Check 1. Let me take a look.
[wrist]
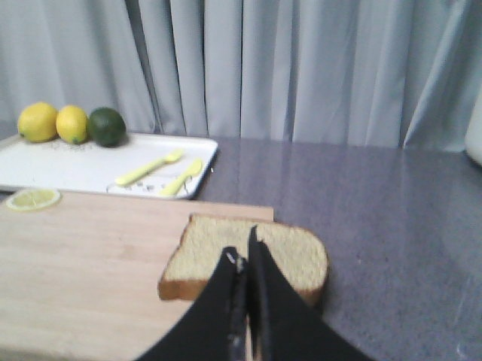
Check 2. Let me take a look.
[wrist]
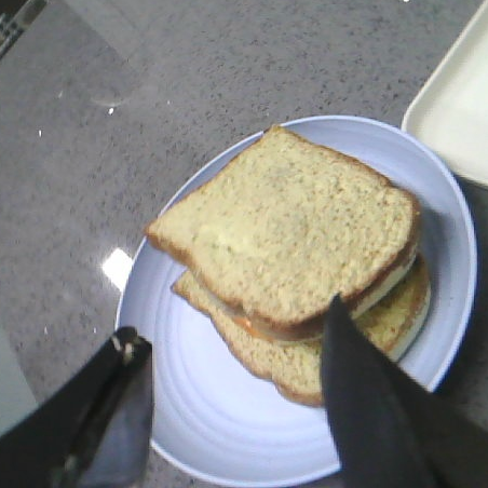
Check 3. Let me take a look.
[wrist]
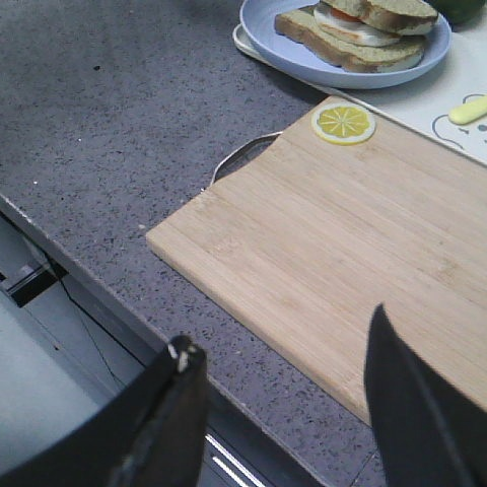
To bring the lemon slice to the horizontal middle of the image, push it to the left.
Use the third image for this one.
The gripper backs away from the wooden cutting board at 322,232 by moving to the left.
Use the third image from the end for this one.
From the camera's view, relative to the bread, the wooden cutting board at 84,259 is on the left.
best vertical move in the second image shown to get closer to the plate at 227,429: down
